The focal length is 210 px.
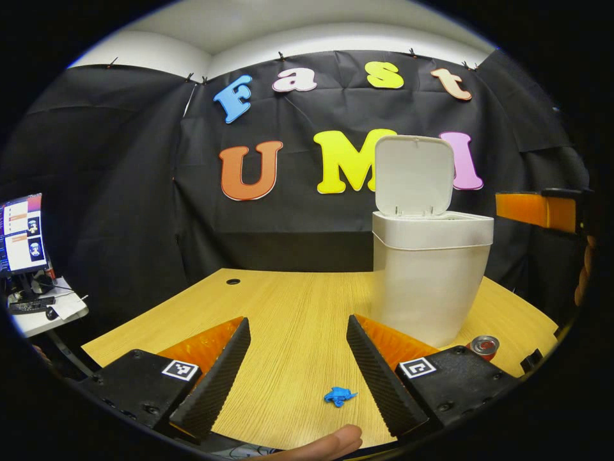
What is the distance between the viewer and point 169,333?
31.5 cm

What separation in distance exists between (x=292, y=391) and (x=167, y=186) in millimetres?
962

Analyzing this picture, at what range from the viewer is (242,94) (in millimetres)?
726

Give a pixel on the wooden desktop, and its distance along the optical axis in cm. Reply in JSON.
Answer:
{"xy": [278, 308], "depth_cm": 47.3}

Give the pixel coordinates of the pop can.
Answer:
(483, 346)

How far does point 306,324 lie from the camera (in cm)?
39.8

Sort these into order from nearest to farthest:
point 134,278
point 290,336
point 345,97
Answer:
point 290,336
point 134,278
point 345,97

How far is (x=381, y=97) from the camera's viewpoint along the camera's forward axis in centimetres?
66.0

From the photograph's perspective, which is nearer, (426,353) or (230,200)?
(426,353)

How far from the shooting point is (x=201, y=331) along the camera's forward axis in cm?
34.8

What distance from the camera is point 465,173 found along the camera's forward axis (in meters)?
0.594

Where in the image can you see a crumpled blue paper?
[339, 396]

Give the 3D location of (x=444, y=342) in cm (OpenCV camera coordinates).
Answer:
(25.0, 22.3, 25.2)

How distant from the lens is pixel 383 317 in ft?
0.880

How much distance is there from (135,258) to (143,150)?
0.541 m

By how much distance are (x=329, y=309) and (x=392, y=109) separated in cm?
86.9

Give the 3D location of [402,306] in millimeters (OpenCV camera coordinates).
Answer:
(137, 121, 250)

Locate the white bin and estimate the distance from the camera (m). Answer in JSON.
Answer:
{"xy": [431, 274], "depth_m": 0.230}

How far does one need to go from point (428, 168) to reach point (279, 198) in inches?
20.81

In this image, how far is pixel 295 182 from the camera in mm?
743

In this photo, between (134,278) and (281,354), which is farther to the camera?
(134,278)
